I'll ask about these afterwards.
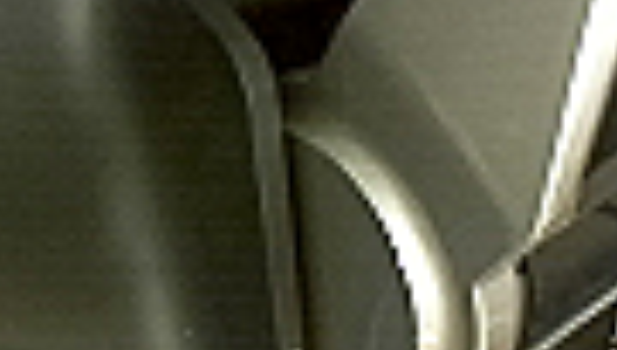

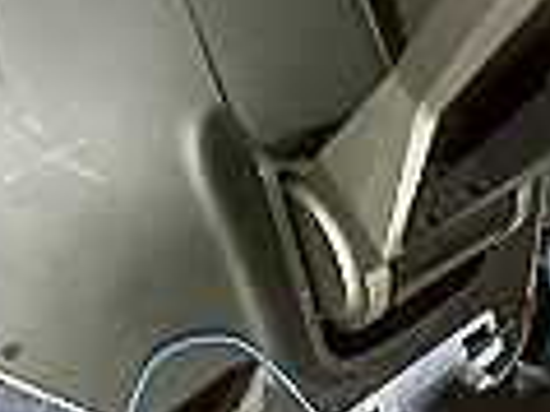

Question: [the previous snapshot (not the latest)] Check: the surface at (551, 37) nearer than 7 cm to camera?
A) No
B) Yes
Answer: A) No

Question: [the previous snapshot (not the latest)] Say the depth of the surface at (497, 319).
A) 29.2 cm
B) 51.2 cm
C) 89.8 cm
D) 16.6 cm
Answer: D) 16.6 cm

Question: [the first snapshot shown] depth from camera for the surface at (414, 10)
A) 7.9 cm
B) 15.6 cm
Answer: B) 15.6 cm

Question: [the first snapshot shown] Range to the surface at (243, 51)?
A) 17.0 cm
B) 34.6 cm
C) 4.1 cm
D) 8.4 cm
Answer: A) 17.0 cm

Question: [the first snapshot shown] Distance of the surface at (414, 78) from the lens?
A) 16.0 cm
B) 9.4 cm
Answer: A) 16.0 cm

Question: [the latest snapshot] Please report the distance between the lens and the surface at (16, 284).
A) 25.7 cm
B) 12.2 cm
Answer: A) 25.7 cm

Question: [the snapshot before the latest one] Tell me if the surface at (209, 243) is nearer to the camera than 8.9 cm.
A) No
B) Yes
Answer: A) No

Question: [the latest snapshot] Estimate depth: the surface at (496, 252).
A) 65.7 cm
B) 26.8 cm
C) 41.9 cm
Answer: C) 41.9 cm

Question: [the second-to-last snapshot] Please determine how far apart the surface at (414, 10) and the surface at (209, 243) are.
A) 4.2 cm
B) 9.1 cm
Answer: B) 9.1 cm

